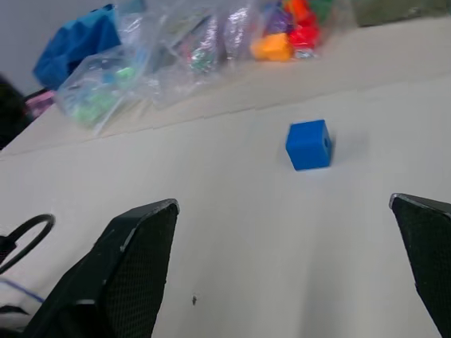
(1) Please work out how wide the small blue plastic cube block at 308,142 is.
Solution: 3.6cm
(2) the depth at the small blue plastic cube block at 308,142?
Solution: 23.2cm
